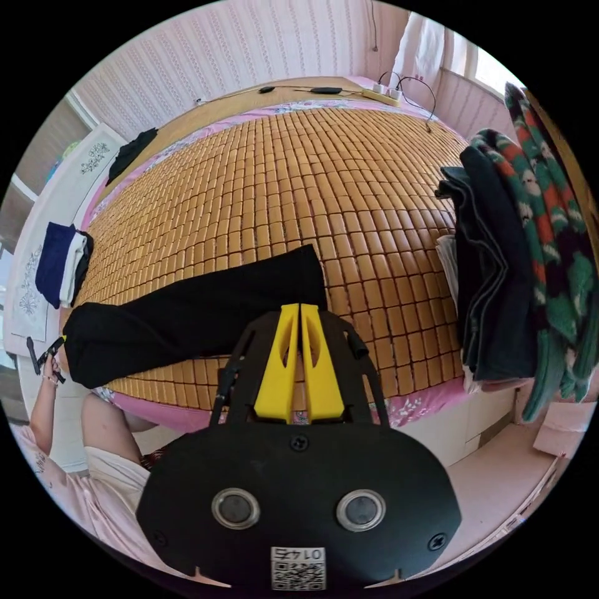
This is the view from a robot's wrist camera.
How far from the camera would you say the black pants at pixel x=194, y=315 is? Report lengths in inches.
9.9 inches
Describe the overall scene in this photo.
A gripper is held over a bed covered with a tan mat made of small tiles, in a room with pale pink striped walls. A black garment lies folded lengthwise on the mat, with a stack of dark and patterned clothes on the right and a smaller pile on the left. A person's arm and leg are partly visible at the lower left.
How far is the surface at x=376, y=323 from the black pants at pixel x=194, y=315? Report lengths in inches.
10.8 inches
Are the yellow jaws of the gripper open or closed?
The yellow jaws are closed, or very nearly so, with their tips together.
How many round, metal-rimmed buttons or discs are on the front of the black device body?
Two.
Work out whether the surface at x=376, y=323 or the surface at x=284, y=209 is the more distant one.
the surface at x=284, y=209
